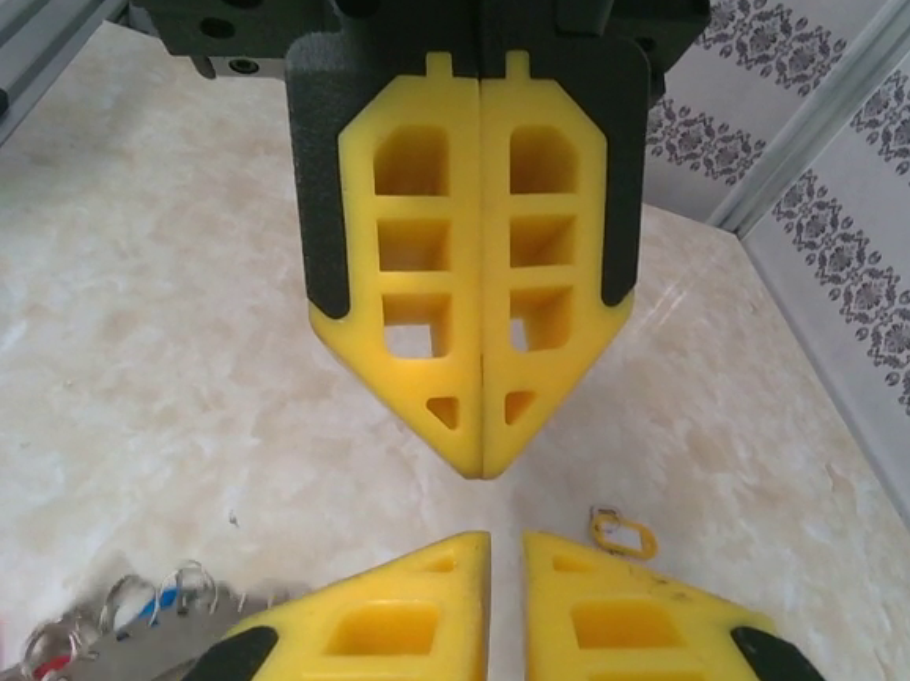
Tell the distance of the fingers tips to the small yellow tag near (625, 535).
About 317 millimetres straight-line.
